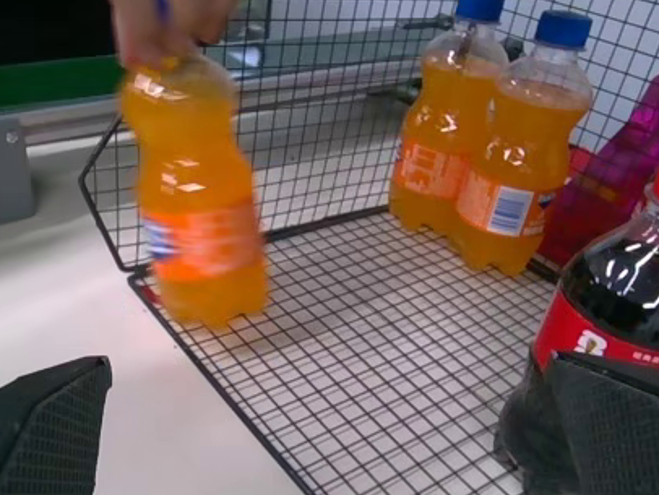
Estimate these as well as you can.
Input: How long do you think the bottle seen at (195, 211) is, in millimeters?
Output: 134 mm
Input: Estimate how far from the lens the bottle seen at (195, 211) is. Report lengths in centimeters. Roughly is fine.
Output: 30 cm
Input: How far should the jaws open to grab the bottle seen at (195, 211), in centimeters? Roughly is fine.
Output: 6 cm
